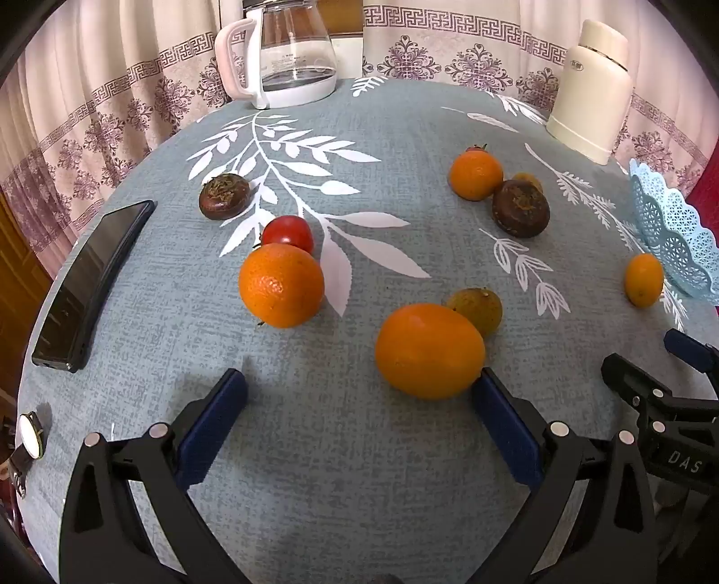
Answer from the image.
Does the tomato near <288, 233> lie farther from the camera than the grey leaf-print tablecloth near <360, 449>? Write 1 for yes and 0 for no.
1
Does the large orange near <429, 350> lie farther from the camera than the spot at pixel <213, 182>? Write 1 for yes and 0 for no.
0
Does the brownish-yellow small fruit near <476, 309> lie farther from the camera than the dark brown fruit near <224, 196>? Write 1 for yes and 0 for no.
0
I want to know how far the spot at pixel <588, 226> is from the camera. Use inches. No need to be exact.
7 in
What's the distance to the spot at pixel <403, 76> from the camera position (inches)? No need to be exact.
18 in
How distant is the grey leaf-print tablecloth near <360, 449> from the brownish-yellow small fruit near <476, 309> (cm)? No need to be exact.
7 cm
